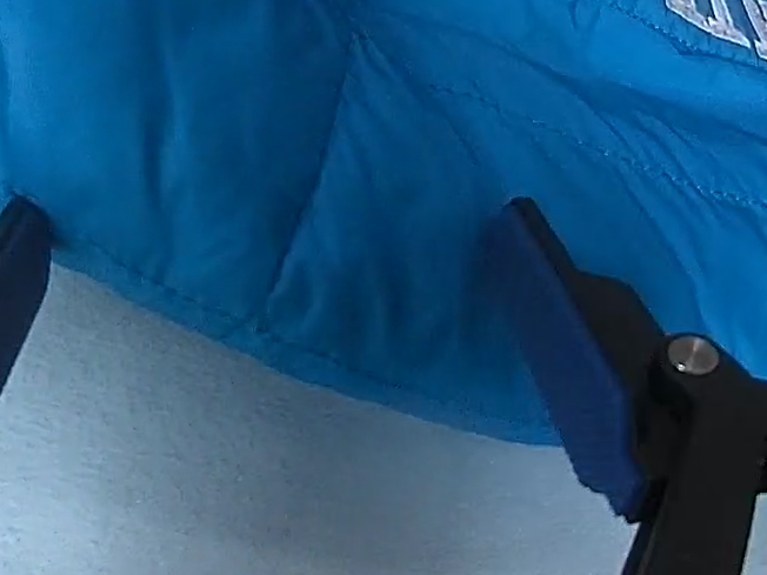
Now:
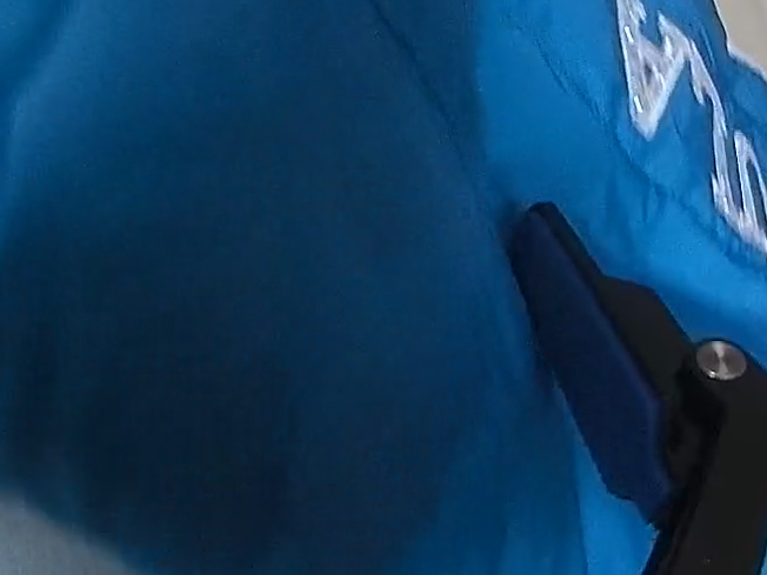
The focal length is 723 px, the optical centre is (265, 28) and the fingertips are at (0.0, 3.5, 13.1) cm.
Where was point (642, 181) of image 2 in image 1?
out of view
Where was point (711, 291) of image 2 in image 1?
[669, 82]
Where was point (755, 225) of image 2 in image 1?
[732, 26]
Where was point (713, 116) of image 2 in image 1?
out of view
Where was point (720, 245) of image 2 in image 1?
[681, 43]
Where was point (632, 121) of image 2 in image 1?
out of view
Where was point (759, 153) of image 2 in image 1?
out of view
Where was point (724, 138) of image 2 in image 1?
out of view
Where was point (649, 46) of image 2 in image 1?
out of view
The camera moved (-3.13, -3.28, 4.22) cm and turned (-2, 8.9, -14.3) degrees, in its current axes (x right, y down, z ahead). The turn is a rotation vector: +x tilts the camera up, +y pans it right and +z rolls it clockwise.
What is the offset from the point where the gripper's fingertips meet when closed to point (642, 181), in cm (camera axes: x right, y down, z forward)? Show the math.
Same point in image 1: out of view, so can't triangulate
Estimated depth ~ 15.0 cm
Right of the camera ~ 8.8 cm
Down from the camera ~ 3.6 cm
From the fingertips = (right, down, depth) - fingertips = (8.8, 3.6, 15.0) - (0.0, 3.5, 13.1) = (8.8, 0.1, 1.9) cm
Is that point where the fingertips would close? no
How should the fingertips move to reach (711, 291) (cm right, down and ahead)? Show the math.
Same point in image 1: (669, 82)
Lens distortion: too large to triangulate
Estimated depth ~ 15.0 cm
Right of the camera ~ 11.4 cm
Down from the camera ~ 6.7 cm
From the fingertips = (right, down, depth) - fingertips = (11.4, 6.7, 15.0) - (0.0, 3.5, 13.1) = (11.4, 3.2, 1.9) cm
Is that point where the fingertips would close? no
